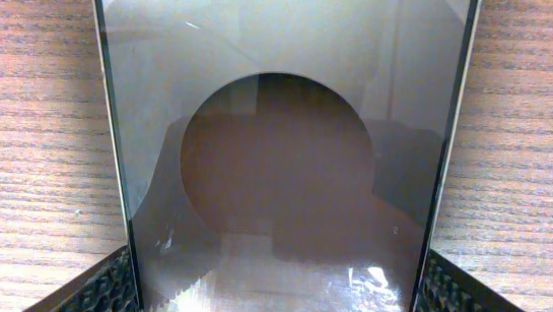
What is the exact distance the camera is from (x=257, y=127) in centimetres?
7.6

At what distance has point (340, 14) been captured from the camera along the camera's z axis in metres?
0.067

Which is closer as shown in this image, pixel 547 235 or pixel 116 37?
pixel 116 37

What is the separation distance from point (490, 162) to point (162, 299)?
9.6 cm

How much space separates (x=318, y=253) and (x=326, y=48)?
5.1 centimetres

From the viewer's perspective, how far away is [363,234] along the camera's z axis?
8.4 cm

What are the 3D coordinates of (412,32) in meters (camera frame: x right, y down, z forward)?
(0.029, -0.026, 0.068)

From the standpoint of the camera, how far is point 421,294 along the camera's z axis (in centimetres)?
9.4

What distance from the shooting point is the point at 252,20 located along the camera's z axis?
0.222 feet

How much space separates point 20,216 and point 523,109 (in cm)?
13.9

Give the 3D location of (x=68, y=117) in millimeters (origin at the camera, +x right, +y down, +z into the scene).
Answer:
(-54, -10, 86)

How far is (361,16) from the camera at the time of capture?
0.067 metres

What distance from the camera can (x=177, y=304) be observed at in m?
0.093

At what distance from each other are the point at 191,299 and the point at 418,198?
0.219 ft

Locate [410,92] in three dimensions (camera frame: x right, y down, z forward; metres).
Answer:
(0.030, -0.014, 0.072)

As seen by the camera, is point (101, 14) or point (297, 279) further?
point (297, 279)

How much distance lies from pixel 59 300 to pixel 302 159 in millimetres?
59

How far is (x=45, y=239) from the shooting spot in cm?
9.9

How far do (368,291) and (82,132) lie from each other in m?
0.087

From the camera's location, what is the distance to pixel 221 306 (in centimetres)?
9.3
